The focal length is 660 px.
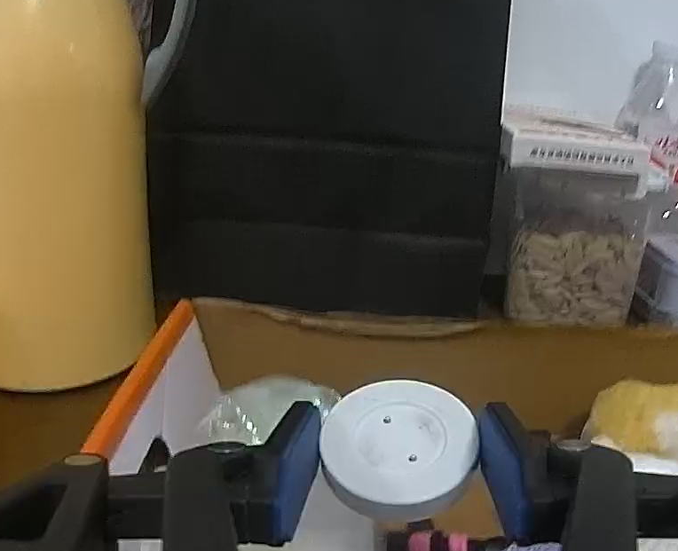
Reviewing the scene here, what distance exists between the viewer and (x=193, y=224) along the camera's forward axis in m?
0.479

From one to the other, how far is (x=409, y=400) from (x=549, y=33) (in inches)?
18.82

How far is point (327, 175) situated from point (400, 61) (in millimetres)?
94

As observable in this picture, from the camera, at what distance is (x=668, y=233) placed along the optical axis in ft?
1.681

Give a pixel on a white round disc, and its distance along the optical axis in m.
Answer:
[399,454], 0.131 m

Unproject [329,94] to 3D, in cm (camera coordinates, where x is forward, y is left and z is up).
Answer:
(44.6, 0.8, 12.5)

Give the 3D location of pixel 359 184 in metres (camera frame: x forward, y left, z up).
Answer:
(0.462, -0.014, 0.063)

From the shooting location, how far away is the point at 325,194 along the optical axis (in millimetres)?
466

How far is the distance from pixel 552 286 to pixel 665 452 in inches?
8.74

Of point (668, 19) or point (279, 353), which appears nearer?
point (279, 353)

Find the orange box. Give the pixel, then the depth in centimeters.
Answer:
(135,377), 24.8 centimeters

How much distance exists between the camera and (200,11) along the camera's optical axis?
43.6cm

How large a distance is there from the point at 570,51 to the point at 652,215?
0.159 metres

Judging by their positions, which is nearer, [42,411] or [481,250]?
[42,411]

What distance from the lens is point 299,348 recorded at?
1.067 ft

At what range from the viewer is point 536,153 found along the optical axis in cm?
40.1

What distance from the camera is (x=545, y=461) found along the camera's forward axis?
0.339 feet

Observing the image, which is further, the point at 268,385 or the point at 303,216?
the point at 303,216

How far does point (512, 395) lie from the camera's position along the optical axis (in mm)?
329
